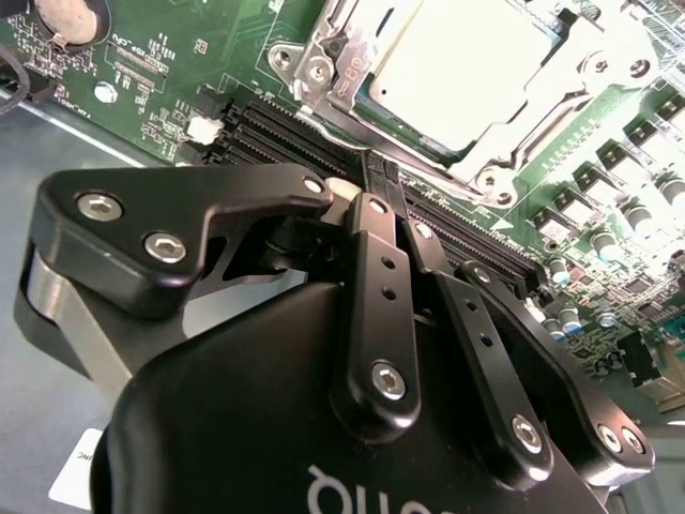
For my depth test, please say which of the point at (289,246) and the point at (409,431) is the farther object. Reply in plain English.
Answer:
Of the two, the point at (289,246) and the point at (409,431), the farther is the point at (289,246).
Work out how far the point at (245,104) is from the point at (128,179). I need it in cm. Reply in plain English.
Answer:
Between the point at (245,104) and the point at (128,179), the distance is 7.6 centimetres.
Which would the camera see as farther away: the point at (354,206) or the point at (211,168)? Reply in plain English.
Answer:
From the camera's viewpoint, the farther of the point at (354,206) and the point at (211,168) is the point at (354,206).
Find the distance between the point at (34,285) and the camera. I need it in cm. Reply in plain English.
Answer:
The point at (34,285) sits 7.7 centimetres from the camera.
Distance to the point at (245,104) exceeds distance to the point at (128,179) by how much? I need it in cm. Reply in plain English.
Answer:
Along the viewing axis, the point at (245,104) lies beyond the point at (128,179) by 6.5 centimetres.
